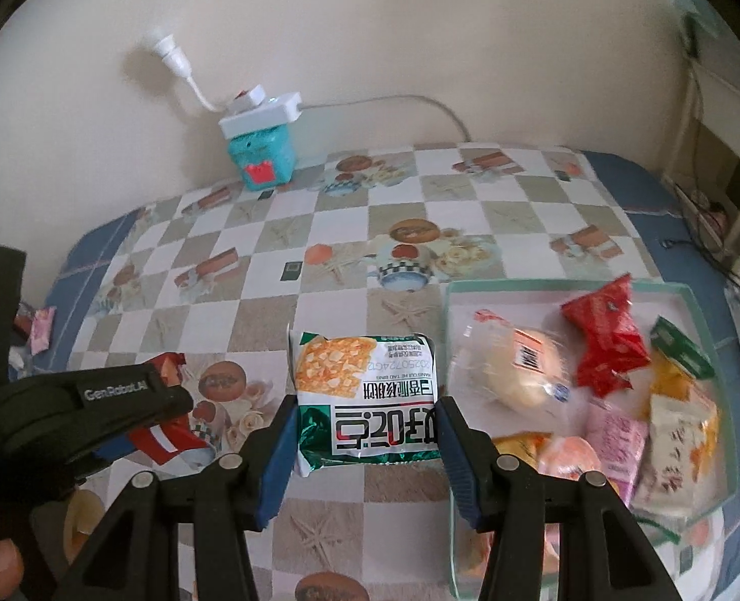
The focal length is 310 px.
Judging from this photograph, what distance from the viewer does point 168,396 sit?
0.108 metres

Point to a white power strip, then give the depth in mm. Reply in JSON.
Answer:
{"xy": [264, 110], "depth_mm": 335}

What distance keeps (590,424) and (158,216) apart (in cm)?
65.3

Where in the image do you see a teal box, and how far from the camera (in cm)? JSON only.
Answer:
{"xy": [261, 158], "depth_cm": 38.3}

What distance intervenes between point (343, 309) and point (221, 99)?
38.7 cm

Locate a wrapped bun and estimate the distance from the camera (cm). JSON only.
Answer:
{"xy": [517, 368], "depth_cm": 17.3}

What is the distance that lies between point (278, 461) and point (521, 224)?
0.339 meters

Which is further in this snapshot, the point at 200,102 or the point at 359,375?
the point at 200,102

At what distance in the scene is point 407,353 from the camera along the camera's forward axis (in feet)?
0.407

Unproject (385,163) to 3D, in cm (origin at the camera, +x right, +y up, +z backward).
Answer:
(2.3, 19.9, -42.1)

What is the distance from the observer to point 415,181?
0.387 m

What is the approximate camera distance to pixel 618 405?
0.583 feet

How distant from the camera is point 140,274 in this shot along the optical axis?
0.369 m

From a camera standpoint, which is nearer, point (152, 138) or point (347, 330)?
point (347, 330)

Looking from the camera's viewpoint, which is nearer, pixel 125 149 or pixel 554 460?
pixel 554 460

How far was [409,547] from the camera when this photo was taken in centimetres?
16.0

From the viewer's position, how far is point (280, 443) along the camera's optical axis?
0.263 feet

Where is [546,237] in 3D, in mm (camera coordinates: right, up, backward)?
(195, 73, -302)

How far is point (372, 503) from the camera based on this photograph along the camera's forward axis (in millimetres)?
182

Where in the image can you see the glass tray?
(562, 286)

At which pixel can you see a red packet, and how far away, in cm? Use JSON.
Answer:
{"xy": [608, 338], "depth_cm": 17.3}

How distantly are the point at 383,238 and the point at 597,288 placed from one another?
22.3 centimetres
